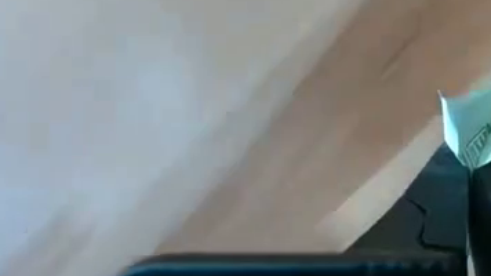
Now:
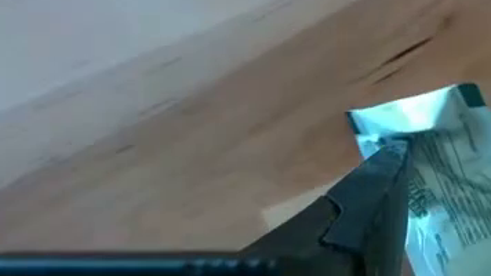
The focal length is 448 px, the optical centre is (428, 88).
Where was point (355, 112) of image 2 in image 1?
moved
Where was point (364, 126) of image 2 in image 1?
moved
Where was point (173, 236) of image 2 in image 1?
[279, 222]
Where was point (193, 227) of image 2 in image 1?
[291, 209]
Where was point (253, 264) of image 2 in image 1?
on the gripper
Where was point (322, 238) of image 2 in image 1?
on the gripper
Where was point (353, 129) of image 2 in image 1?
moved
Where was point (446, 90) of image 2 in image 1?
moved
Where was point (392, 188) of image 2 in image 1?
on the gripper
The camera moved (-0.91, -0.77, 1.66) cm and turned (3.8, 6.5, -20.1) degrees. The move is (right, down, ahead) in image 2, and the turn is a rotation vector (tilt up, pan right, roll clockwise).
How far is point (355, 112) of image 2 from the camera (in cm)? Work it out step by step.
Match in image 1: it moved, so can't triangulate
Depth ≈ 10.4 cm
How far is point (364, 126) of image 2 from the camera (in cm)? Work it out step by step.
Match in image 1: it moved, so can't triangulate
Depth ≈ 10.4 cm
